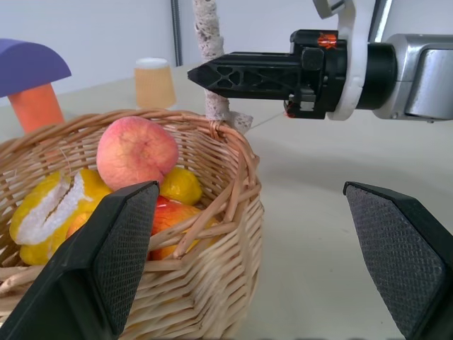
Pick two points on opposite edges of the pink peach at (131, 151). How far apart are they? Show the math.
Physical size ~ 6.0 cm
Endpoints: (97, 157), (176, 144)
Size in the image = sqrt((176 - 97)**2 + (157 - 144)**2) = 80 px
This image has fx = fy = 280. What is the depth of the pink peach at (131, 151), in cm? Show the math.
Distance from the camera = focal length * physical size / size in the image = 280 * 6.0 / 80 = 21.0 cm
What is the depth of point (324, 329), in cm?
18.5
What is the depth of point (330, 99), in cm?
18.5
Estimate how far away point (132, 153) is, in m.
0.205
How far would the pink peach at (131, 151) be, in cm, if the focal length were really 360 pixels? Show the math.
Distance from the camera = focal length * physical size / size in the image = 360 * 6.0 / 80 = 27.0 cm
